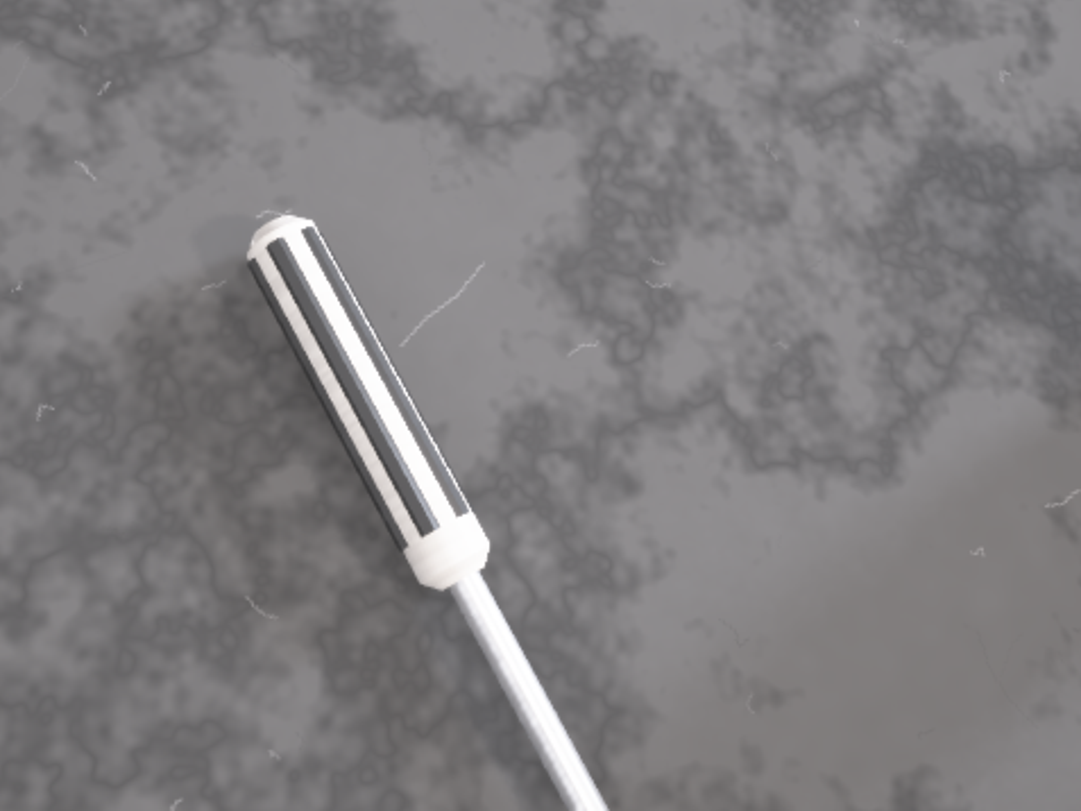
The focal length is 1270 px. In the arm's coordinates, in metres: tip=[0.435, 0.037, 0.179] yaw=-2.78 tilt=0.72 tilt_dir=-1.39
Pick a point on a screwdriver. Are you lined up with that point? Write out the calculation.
Screwdriver: pixel (402, 467)
Going straight down, the gripper lands at: (348, 729)
Gap right in the image ≈ 0.008 m
Gap up in the image ≈ 0.045 m
Image right, in the arm's axes = (cos(yaw), sin(yaw)) = (cos(-2.78), sin(-2.78)) = (-0.935, -0.354)
Image up, in the arm's axes = (-sin(yaw), cos(yaw)) = (0.354, -0.935)
Move = gap right × image right + gap up × image up = 0.008 × (-0.935, -0.354) + 0.045 × (0.354, -0.935) = (0.008, -0.045) m
New position = tip + move = (0.435, 0.037) + (0.008, -0.045) = (0.443, -0.008) m
Length of the move = √(0.008² + (-0.045)²) = 0.046 m
Lined up (within 0.02 m)? 0.046 ≥ 0.02, so no
